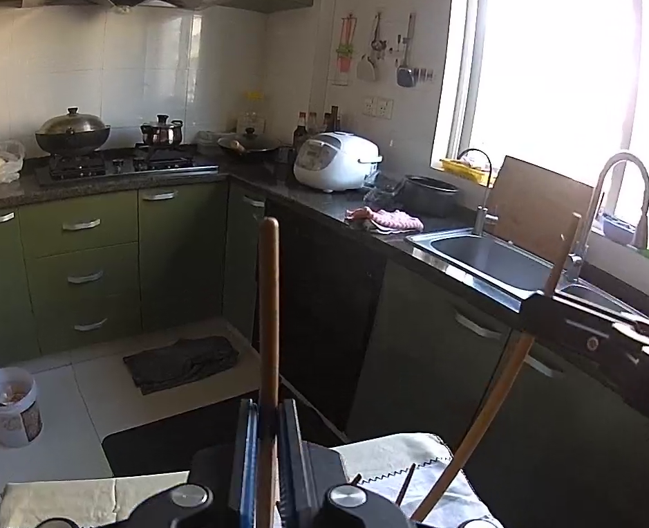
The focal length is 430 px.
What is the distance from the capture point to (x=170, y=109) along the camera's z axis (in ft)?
6.495

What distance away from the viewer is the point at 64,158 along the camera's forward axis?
1555 mm

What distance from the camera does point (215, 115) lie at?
84.94 inches

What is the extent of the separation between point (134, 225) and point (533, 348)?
1.430 m

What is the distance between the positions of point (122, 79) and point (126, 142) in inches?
12.73

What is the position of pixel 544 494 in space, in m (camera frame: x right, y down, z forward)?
(0.552, 0.522, 0.811)

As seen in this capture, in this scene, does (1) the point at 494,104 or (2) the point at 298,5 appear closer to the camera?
(1) the point at 494,104

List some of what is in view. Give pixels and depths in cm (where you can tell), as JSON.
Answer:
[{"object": "pale grey-white patterned tablecloth", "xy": [60, 495], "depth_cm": 37.1}, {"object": "long brown wooden chopstick", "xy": [268, 340]}]

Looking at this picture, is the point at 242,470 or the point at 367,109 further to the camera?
the point at 367,109

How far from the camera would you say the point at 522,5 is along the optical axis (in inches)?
51.10

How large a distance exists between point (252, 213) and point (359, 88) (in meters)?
0.788

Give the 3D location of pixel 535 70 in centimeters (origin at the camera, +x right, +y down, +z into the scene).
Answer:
(80.7, -73.4, 134.0)

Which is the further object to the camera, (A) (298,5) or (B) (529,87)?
(A) (298,5)

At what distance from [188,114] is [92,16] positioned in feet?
2.427

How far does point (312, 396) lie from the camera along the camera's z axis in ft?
5.063

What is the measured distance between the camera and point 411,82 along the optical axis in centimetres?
164.4

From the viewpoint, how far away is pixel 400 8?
5.216 feet

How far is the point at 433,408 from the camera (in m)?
1.085
